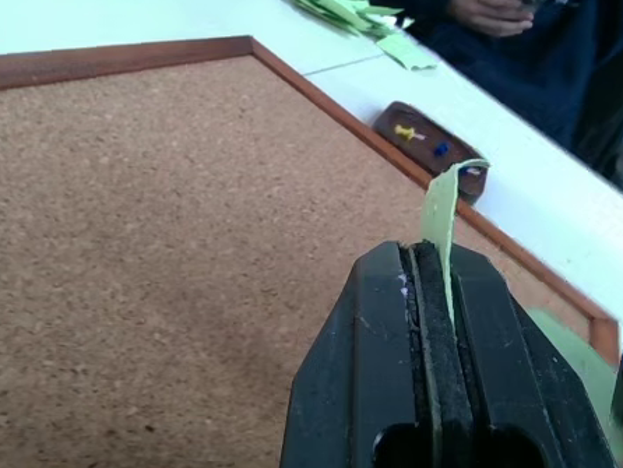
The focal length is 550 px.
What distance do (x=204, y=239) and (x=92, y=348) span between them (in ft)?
0.20

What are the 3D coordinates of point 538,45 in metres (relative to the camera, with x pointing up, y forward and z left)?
(0.319, 0.888, -0.381)

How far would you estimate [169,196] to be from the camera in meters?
0.21

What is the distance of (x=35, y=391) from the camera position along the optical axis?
13.7 cm

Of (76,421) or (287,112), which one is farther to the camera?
(287,112)

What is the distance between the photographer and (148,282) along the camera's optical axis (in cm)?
17.7

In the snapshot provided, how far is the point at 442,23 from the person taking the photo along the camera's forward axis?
920 mm

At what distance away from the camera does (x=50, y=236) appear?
0.570 ft

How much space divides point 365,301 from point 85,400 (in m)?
0.10

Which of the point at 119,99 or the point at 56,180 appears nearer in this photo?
the point at 56,180

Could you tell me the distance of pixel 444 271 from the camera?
0.08m

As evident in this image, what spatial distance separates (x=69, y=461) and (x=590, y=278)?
0.35 metres

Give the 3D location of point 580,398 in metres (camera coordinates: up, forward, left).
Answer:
(-0.019, 0.061, -0.031)

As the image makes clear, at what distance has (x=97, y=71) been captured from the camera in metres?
0.25

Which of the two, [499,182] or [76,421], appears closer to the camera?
[76,421]

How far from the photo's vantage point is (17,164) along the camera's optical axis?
0.19 metres

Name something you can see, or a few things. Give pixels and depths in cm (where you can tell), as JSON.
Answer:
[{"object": "seated person", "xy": [546, 6]}, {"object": "tray", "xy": [437, 159], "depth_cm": 37.0}]

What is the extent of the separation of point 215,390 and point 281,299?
4.6 cm
